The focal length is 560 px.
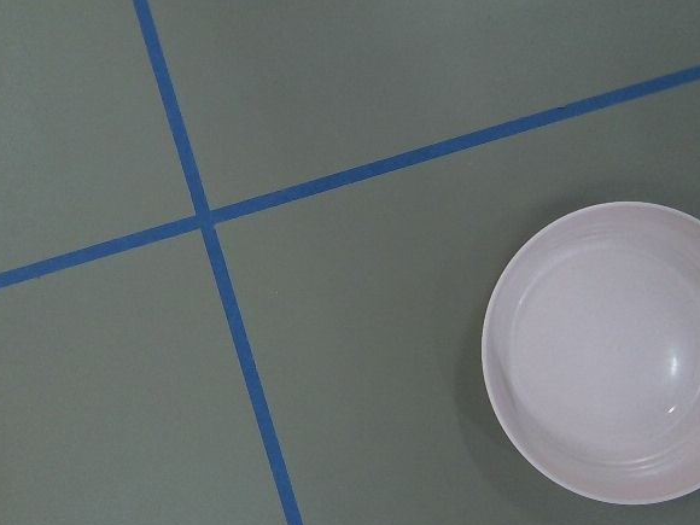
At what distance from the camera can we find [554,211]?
398mm

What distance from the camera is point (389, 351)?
39.2cm

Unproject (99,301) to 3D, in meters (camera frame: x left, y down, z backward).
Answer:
(0.175, 0.027, -0.392)

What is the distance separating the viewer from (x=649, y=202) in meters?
0.399

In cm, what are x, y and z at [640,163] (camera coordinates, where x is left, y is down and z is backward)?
(-20.8, -7.1, -40.1)

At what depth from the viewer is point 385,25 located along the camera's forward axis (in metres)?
0.405

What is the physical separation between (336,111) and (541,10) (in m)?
0.166

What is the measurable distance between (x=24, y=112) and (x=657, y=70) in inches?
17.85

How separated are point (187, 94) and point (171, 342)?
0.575 ft

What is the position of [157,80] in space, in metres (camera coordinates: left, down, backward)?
(0.137, -0.129, -0.401)

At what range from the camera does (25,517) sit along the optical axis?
38.3cm

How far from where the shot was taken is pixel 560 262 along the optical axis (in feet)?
1.273

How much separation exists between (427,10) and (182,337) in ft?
0.955

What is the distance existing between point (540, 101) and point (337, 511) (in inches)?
12.69

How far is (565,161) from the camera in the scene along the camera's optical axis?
0.400m

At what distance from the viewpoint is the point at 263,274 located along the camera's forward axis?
0.394m

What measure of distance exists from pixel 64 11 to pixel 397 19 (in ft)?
0.781

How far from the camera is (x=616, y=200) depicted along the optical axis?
0.399 m
